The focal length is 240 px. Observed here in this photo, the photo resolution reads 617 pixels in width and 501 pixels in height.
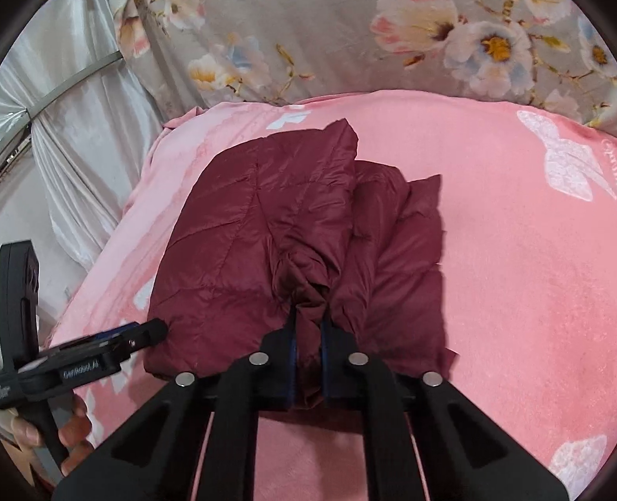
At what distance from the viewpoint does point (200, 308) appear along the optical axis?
0.166 meters

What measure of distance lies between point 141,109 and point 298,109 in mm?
485

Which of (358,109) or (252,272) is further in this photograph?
(358,109)

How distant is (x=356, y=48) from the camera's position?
359 millimetres

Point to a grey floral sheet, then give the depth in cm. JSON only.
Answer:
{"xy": [348, 46], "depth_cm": 35.9}

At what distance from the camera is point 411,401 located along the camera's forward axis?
0.063 m

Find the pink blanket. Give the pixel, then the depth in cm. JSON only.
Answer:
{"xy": [505, 269], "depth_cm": 18.2}

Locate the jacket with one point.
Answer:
(238,245)

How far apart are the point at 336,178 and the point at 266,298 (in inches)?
4.02

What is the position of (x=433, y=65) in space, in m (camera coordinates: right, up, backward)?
(0.258, 0.383, -0.337)

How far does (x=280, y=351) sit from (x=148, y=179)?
2.203 feet

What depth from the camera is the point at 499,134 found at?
27.8 centimetres

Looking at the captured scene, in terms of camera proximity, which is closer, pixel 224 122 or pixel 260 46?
pixel 260 46

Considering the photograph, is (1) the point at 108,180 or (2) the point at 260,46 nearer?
(2) the point at 260,46

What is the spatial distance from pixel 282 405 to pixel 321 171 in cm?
16.4

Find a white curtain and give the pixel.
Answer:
(85, 151)

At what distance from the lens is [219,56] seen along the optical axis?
0.454m

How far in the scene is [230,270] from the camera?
0.170 meters

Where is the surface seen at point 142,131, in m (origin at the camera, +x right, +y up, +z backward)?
(-0.505, 0.362, -0.536)

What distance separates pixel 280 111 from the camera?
562 millimetres

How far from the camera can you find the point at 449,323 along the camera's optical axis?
0.581 feet
